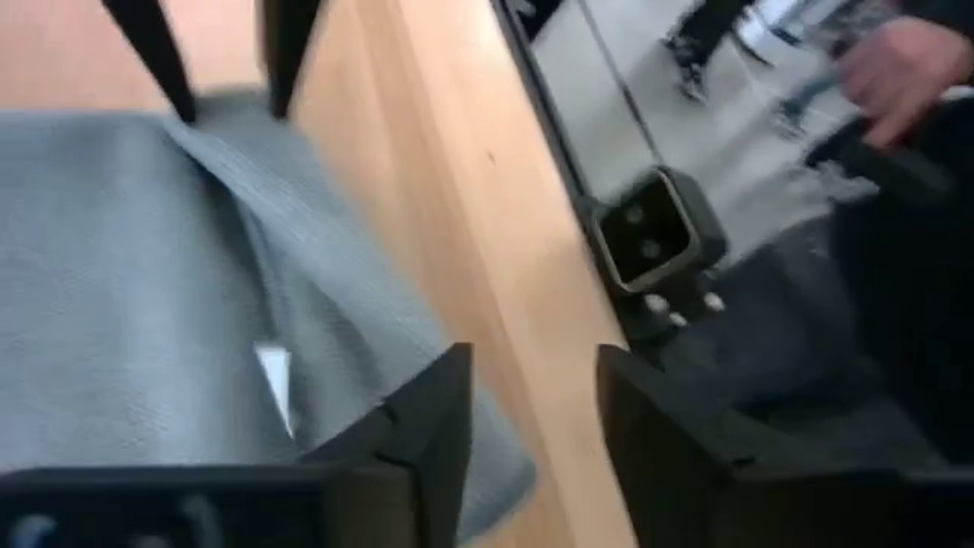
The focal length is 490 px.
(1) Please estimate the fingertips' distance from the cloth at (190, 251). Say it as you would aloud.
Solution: ten centimetres
